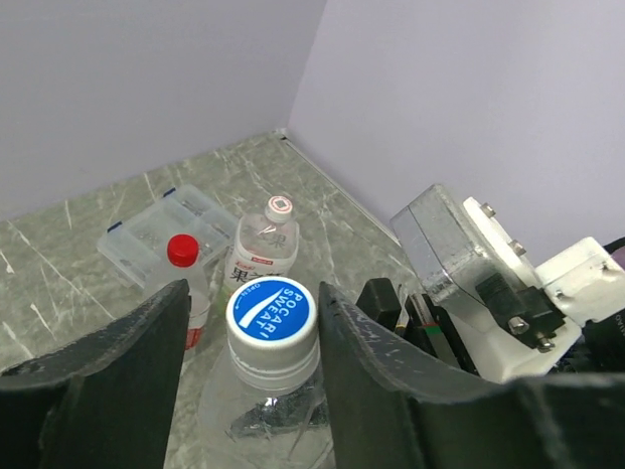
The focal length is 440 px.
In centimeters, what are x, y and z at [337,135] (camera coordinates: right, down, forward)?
(5.2, -21.3, 94.6)

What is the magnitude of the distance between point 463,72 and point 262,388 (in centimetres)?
71.0

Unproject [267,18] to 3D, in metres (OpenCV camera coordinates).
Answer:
(-0.080, -0.376, 0.755)

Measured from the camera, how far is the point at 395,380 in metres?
0.070

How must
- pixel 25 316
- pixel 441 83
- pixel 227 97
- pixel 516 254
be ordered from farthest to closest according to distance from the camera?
pixel 227 97, pixel 441 83, pixel 25 316, pixel 516 254

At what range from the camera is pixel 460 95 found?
2.442 feet

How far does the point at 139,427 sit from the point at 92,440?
0.081 ft

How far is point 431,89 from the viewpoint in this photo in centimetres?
77.4

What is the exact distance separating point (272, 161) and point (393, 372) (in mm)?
875

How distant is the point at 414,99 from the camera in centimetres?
80.1

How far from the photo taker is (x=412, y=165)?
33.64 inches

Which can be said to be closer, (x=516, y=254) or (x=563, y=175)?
(x=516, y=254)

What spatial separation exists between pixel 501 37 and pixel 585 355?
0.607 meters

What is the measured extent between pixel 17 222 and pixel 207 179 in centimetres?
33.4

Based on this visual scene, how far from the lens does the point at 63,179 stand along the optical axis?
2.180 feet

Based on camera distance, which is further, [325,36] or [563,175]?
[325,36]

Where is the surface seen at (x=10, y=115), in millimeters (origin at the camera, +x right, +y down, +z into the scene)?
(-397, -158, 535)

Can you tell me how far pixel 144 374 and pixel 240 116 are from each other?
2.776 feet

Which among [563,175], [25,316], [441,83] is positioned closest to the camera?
[25,316]

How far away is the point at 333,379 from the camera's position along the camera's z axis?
4.16 inches

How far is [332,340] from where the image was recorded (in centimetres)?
10.9

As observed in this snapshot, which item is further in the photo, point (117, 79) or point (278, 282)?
point (117, 79)

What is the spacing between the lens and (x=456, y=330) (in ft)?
0.602
